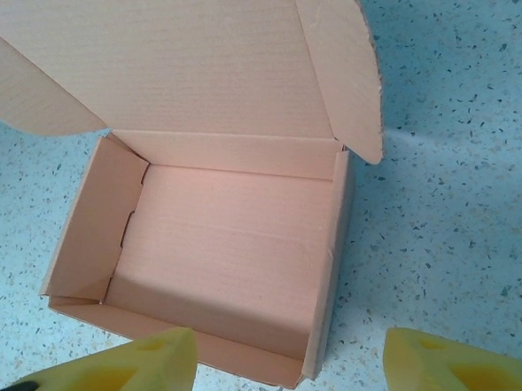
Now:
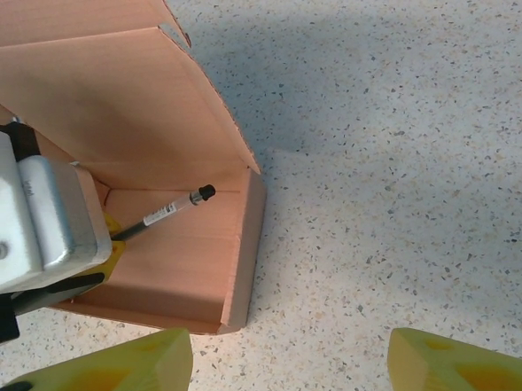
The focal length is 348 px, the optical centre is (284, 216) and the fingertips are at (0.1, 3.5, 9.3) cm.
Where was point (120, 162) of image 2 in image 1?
[165, 132]
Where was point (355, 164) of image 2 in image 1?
[486, 151]
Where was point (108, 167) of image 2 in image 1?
[150, 136]
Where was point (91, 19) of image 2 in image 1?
out of view
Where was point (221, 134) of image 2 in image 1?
[316, 99]
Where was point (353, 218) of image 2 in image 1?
[481, 228]
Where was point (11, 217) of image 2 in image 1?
out of view
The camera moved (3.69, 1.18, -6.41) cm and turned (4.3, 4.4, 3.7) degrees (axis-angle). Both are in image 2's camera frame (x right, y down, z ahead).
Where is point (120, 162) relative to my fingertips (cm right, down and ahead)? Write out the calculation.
Match in image 1: (165, 132)
Lens distortion: small
With the camera's turn undone = (165, 132) rotated by (-4.3, -4.4, -3.7) degrees = (132, 166)
Disparity in x = 132 - 120 = 12 px
Pixels from centre = 132 - 284 = -152 px
Depth = (focal length * move right - pixels from centre * move ahead) / disparity = (348 * 3.69 - (-152) * (-6.41)) / 12 = (1284.12 - 974.32) / 12 = 309.8 / 12 = 25.8 cm
Right of the camera = (x - centre x) * depth / focal length = (120 - 284) * 25.8 / 348 = -12.2 cm
Down from the camera = (y - centre y) * depth / focal length = (162 - 216) * 25.8 / 348 = -4.0 cm
From the fingertips = (right, down, depth) - fingertips = (-12.2, -4.0, 25.8) - (0.1, 3.5, 9.3) = (-12.3, -7.5, 16.5) cm
Between the fingers? no
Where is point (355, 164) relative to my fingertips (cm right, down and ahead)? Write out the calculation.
Match in image 1: (486, 151)
Lens distortion: small
With the camera's turn undone = (486, 151) rotated by (-4.3, -4.4, -3.7) degrees = (446, 168)
Disparity in x = 446 - 355 = 91 px
Pixels from centre = 446 - 284 = 162 px
Depth = (focal length * move right - pixels from centre * move ahead) / disparity = (348 * 3.69 - 162 * (-6.41)) / 91 = (1284.12 - (-1038.42)) / 91 = 2322.54 / 91 = 25.5 cm
Right of the camera = (x - centre x) * depth / focal length = (355 - 284) * 25.5 / 348 = 5.2 cm
Down from the camera = (y - centre y) * depth / focal length = (164 - 216) * 25.5 / 348 = -3.8 cm
From the fingertips = (right, down, depth) - fingertips = (5.2, -3.8, 25.5) - (0.1, 3.5, 9.3) = (5.1, -7.3, 16.2) cm
Between the fingers? no
